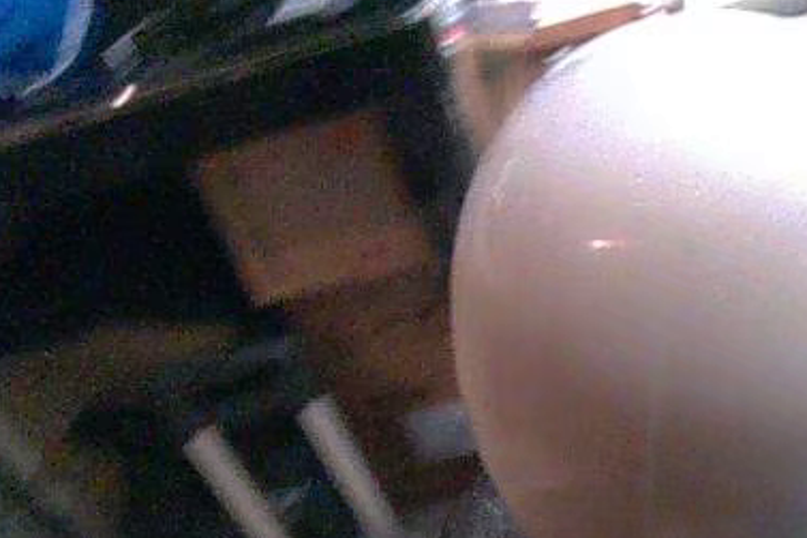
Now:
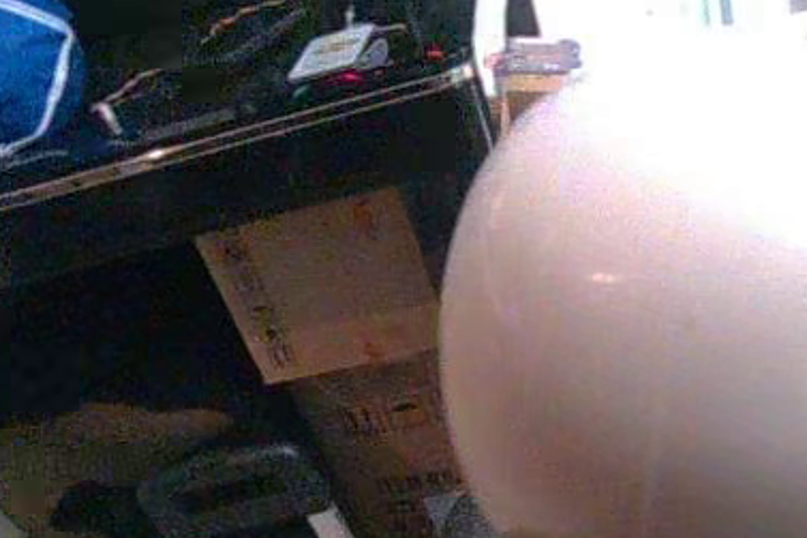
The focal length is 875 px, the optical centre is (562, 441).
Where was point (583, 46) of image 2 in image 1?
[540, 6]
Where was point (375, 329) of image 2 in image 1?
[355, 248]
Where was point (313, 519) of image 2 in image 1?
[305, 414]
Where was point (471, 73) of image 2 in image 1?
[430, 12]
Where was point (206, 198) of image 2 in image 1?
[208, 124]
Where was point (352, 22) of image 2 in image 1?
out of view
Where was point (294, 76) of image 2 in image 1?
[279, 19]
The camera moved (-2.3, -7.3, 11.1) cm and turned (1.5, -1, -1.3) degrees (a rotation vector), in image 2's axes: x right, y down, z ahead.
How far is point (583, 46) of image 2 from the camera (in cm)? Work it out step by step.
In image 1: (540, 6)
Lens distortion: small
Corrected for the turn = (540, 6) rotated by (-1.5, 1, 1.3) degrees = (565, 34)
Disparity in x = 565 − 583 = -18 px
Pixels from centre = 565 − 562 = 3 px
Depth = (focal length × move right − pixels from centre × move ahead) ÷ disparity = (875 × (-2.3) − 3 × 11.1) ÷ (-18) = (-2012.5 − 33.3) ÷ (-18) = -2045.8 ÷ (-18) = 113.7 cm
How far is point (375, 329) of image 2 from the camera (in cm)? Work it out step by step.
In image 1: (355, 248)
Lens distortion: small
Corrected for the turn = (355, 248) rotated by (-1.5, 1, 1.3) degrees = (376, 268)
Disparity in y = 268 − 329 = -61 px
Pixels from centre = 268 − 441 = -173 px
Depth = (focal length × move down − pixels from centre × move ahead) ÷ disparity = (875 × (-7.3) − (-173) × 11.1) ÷ (-61) = (-6387.5 − (-1920.3)) ÷ (-61) = -4467.2 ÷ (-61) = 73.2 cm
